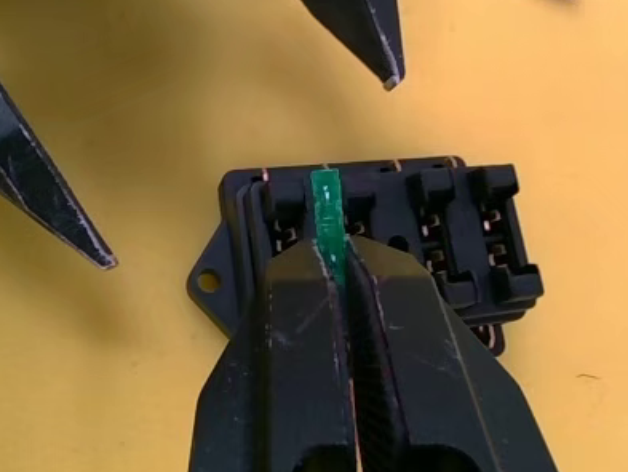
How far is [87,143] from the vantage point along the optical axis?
0.139 meters

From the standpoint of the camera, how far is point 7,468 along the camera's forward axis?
0.121 m

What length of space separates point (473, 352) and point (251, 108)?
0.099 meters

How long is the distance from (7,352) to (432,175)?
9.6 centimetres

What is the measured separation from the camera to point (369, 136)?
0.159 metres

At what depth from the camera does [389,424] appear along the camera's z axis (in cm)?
6.3

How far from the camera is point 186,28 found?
0.498 feet

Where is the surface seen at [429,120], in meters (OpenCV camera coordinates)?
(0.030, -0.030, 0.164)

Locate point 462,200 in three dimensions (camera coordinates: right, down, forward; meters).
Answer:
(0.033, -0.008, 0.141)

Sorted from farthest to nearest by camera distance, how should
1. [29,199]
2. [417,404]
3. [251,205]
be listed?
[251,205] → [29,199] → [417,404]

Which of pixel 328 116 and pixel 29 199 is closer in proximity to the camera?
pixel 29 199

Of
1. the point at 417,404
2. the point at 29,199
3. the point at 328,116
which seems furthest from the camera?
the point at 328,116

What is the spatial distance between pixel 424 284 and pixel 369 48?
0.259ft

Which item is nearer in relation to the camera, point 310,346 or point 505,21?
point 310,346

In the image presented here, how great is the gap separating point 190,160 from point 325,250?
0.066 meters

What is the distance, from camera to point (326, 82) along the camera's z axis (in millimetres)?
159

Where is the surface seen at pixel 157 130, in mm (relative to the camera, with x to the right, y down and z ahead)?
(-37, -25, 145)

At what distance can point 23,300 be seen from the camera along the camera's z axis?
0.420 feet

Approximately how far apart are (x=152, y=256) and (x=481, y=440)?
0.093 meters

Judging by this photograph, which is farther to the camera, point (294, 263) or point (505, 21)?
point (505, 21)

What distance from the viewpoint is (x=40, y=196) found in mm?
109

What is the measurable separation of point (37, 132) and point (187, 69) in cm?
3.8

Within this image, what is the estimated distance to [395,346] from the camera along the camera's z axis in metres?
0.069
